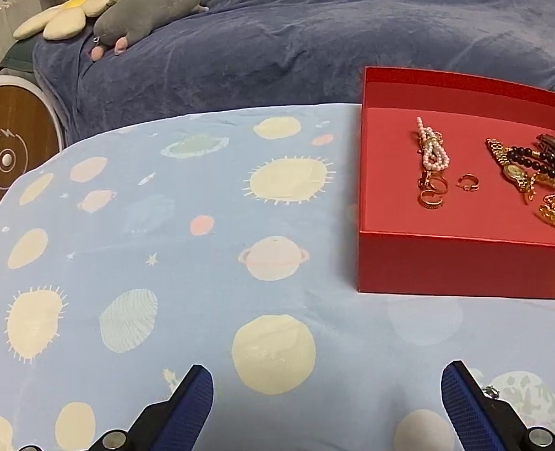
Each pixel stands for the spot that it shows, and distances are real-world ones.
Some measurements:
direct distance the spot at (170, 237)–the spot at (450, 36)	75.7 centimeters
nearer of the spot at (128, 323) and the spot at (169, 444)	the spot at (169, 444)
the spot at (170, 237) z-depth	24.9 centimeters
